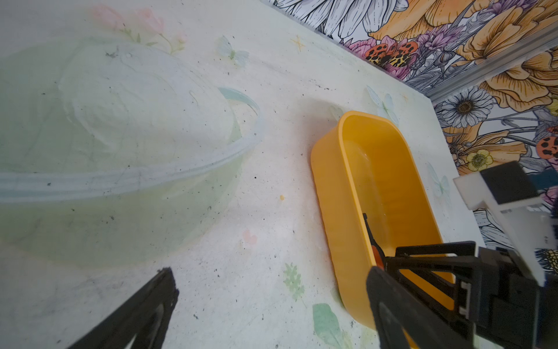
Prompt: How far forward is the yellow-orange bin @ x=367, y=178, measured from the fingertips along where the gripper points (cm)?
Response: 22.5 centimeters

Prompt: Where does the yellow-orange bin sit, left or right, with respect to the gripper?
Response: right

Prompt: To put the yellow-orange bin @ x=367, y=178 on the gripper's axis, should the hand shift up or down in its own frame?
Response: down

